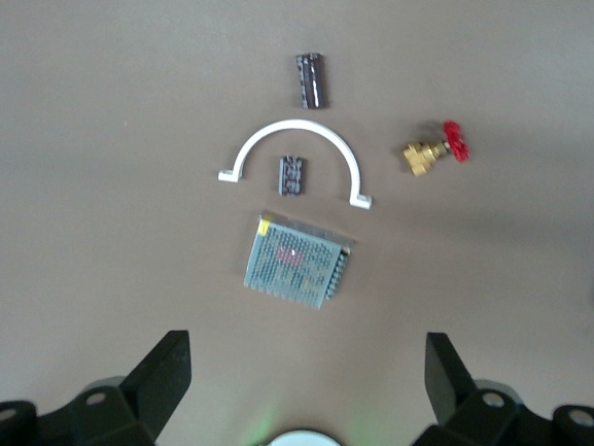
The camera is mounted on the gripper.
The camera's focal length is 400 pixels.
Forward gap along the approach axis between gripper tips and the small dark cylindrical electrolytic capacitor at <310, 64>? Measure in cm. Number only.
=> 31.7
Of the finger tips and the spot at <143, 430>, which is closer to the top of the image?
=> the finger tips
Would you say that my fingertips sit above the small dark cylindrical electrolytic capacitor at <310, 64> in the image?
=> no
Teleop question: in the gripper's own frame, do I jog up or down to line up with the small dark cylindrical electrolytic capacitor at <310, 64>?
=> up
